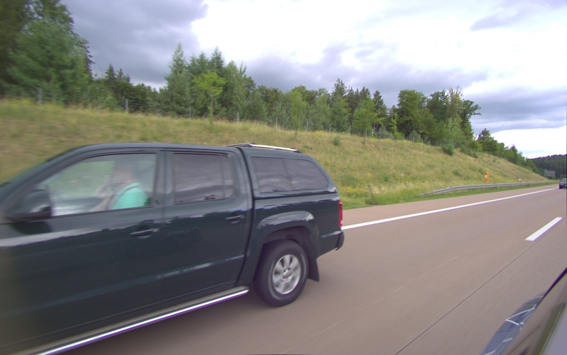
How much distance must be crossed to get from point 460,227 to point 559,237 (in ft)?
6.76

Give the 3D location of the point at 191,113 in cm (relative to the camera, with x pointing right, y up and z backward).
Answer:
(-897, 594, -2989)

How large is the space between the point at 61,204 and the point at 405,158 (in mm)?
39795

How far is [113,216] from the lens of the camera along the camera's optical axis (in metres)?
2.32

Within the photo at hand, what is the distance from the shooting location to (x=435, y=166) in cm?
3959

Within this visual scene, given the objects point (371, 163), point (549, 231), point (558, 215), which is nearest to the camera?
point (549, 231)

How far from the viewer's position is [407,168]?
32233 mm

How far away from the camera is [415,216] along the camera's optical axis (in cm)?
1054

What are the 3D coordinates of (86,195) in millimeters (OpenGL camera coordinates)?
(-1892, -206, -2878)

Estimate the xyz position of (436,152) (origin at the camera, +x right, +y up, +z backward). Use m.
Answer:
(28.20, 3.76, -52.76)

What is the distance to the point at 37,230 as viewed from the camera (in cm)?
200

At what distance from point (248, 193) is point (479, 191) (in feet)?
97.8

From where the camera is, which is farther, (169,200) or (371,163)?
(371,163)

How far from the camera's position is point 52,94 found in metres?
22.5

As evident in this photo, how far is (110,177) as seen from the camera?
3.72 meters

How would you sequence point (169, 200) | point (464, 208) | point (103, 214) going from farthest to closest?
point (464, 208) > point (169, 200) > point (103, 214)

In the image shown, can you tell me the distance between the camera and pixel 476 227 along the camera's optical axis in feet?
27.6

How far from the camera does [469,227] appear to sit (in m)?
8.37

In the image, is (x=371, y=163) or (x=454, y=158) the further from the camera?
(x=454, y=158)

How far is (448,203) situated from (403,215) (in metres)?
6.44

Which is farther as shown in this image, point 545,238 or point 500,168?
point 500,168

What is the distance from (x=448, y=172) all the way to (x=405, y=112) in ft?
151

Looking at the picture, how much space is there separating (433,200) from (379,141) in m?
27.5
